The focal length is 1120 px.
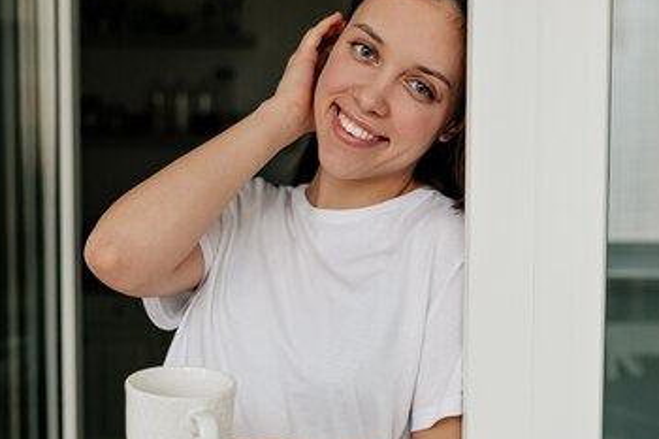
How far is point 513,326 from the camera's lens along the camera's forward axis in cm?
108

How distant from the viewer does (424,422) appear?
4.15 ft

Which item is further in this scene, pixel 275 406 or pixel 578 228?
pixel 275 406

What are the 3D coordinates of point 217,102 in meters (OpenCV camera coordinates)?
(-0.55, -0.57, 5.52)

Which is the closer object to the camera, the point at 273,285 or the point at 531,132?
the point at 531,132

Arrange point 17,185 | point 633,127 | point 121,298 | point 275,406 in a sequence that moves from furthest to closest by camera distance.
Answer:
point 121,298
point 17,185
point 275,406
point 633,127

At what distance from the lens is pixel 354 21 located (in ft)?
4.25

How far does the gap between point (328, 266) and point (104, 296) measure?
3.75m

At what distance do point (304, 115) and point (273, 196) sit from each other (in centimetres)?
15

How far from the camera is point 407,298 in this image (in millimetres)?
1298

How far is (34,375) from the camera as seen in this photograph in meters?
2.14

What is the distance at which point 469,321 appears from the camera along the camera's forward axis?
1.09m

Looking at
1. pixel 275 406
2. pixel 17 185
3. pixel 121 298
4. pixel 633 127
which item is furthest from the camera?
pixel 121 298

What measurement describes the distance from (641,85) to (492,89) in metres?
0.14

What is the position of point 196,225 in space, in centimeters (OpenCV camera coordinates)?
(-15, 1, 128)

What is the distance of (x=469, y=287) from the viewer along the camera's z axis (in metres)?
1.09

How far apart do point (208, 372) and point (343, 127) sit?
0.32 m

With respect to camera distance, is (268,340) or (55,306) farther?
(55,306)

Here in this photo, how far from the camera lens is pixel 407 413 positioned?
4.35 ft

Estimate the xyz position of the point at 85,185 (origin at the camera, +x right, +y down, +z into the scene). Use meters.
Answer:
(-1.20, -0.17, 5.56)

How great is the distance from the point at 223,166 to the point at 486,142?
0.34 meters

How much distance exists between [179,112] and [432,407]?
431 centimetres

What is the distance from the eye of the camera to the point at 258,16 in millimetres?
5554
